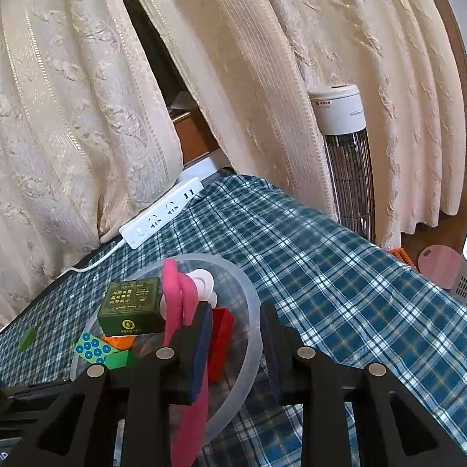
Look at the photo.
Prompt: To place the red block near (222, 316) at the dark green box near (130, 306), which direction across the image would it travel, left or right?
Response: Left

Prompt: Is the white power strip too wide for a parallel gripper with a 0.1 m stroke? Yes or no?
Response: No

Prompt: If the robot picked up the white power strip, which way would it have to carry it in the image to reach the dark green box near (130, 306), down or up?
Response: Down

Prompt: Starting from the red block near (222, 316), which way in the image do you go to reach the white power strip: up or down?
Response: Up

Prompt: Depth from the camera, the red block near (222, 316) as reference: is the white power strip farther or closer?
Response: Farther

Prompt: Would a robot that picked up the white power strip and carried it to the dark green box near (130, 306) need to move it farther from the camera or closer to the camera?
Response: Closer

